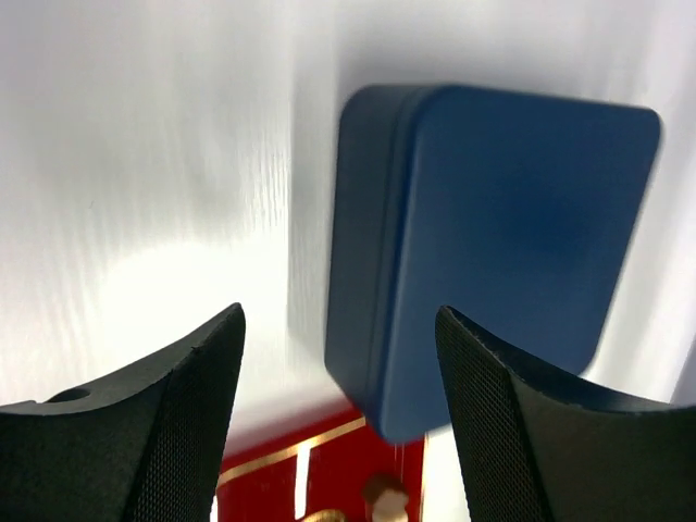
* **more remote of the surface at (x=378, y=64) and the surface at (x=373, y=435):** The surface at (x=373, y=435)
* **camera depth of the surface at (x=449, y=234):** 19.8 cm
* **Distance (the surface at (x=604, y=66), the surface at (x=127, y=396)):** 36.1 cm
* **the surface at (x=604, y=66) observed depth:** 30.5 cm
* **depth of the surface at (x=127, y=396):** 7.2 cm
* **range to the surface at (x=609, y=480):** 5.7 cm
